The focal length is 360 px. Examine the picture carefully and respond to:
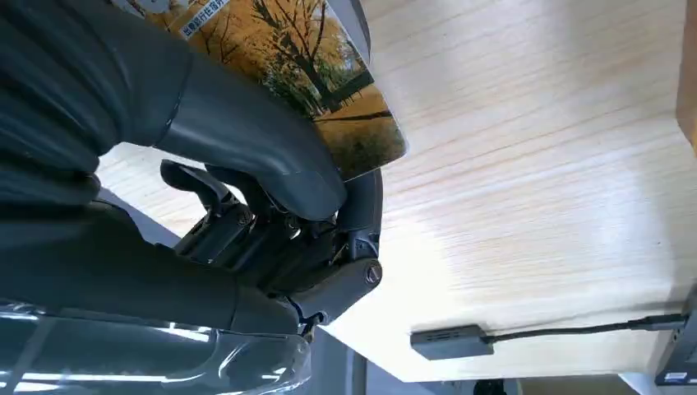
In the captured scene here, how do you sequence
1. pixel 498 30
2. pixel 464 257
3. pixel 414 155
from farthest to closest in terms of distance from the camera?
pixel 464 257
pixel 414 155
pixel 498 30

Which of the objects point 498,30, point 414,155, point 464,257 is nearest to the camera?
point 498,30

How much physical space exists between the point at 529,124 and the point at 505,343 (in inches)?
12.50

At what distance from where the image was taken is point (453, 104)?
0.132 metres

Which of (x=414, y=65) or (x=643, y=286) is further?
(x=643, y=286)

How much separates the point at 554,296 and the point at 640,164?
0.515 ft

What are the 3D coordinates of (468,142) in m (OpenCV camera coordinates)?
(0.050, -0.024, 0.147)

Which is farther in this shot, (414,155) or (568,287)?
(568,287)

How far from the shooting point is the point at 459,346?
35.5cm

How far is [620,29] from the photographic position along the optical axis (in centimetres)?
10.5

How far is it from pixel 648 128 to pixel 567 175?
0.110 feet

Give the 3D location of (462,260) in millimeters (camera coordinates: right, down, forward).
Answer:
(75, 40, 234)

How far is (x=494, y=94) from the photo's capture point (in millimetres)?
127

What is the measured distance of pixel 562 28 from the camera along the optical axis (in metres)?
0.106

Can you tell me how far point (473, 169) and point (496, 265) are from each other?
105 mm

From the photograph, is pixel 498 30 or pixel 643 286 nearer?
pixel 498 30

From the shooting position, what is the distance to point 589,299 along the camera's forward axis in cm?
27.2

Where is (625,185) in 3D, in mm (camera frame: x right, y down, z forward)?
(127, -7, 161)

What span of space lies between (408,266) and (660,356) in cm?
33.4

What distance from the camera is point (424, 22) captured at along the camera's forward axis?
10.8cm

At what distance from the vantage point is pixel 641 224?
185 mm

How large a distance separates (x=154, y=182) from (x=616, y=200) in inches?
9.24

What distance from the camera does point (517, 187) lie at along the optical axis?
16.8 cm
